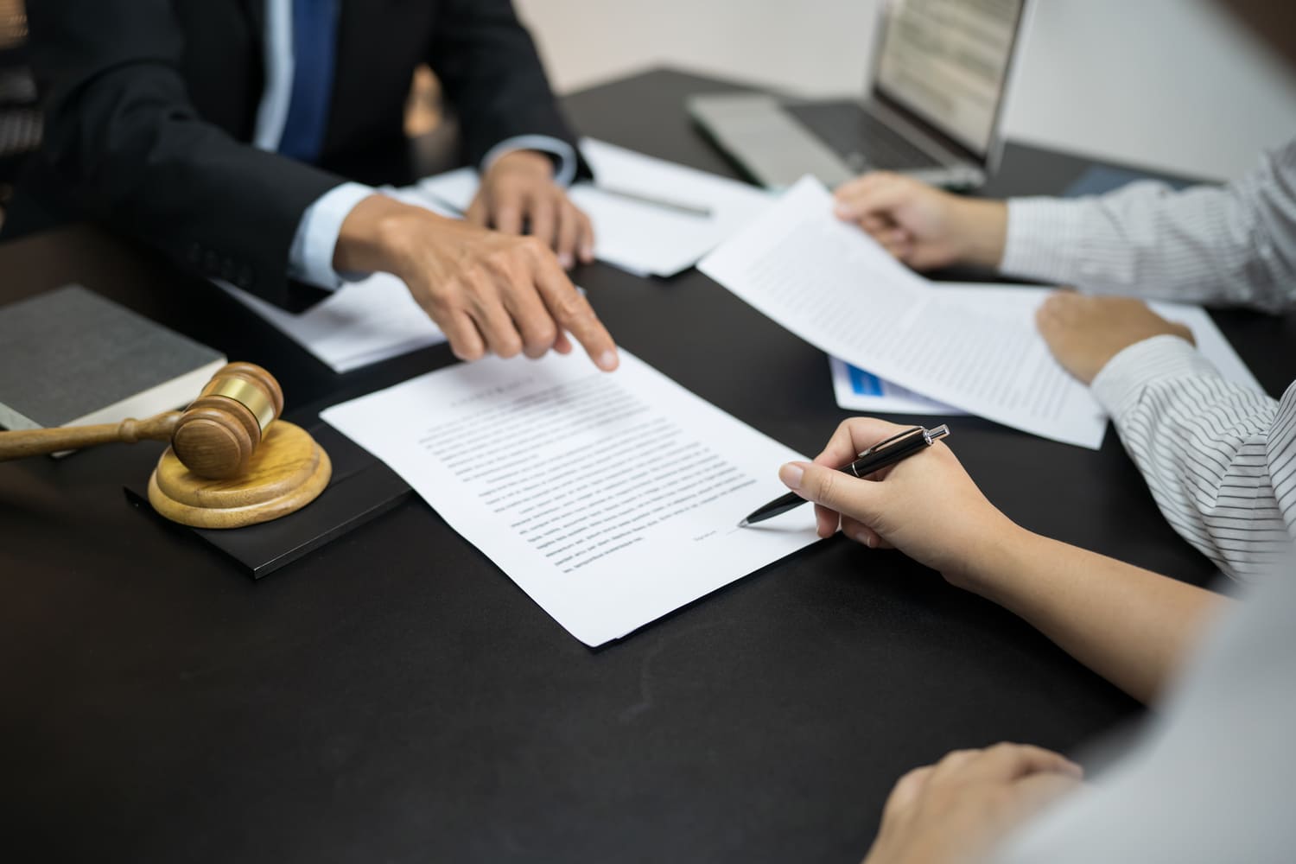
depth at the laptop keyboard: 1.433 m
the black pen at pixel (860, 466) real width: 0.010 m
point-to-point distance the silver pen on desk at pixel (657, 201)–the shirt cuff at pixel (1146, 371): 0.502 m
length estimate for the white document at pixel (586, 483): 0.326 m
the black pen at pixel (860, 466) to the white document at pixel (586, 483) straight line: 0.173 m
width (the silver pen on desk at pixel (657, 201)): 0.009 m
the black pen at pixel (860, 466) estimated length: 0.139 m
